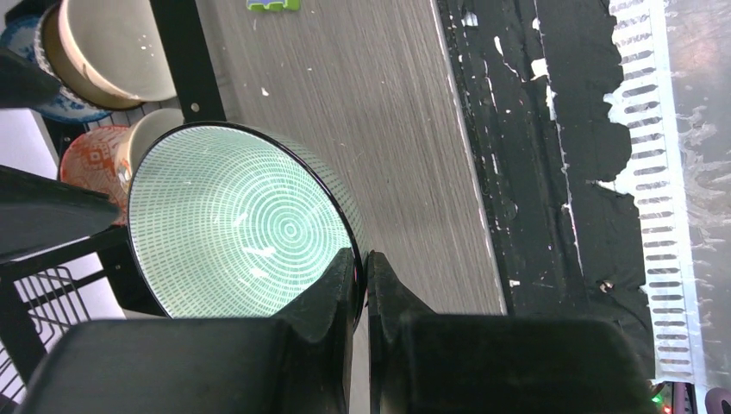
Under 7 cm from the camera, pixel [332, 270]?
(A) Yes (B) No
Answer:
B
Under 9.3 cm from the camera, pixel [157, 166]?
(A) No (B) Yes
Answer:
A
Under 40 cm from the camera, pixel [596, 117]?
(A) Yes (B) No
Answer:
A
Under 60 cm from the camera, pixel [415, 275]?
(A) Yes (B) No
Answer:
A
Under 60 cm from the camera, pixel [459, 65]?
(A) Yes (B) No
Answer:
A
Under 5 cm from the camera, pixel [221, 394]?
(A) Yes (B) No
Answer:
A
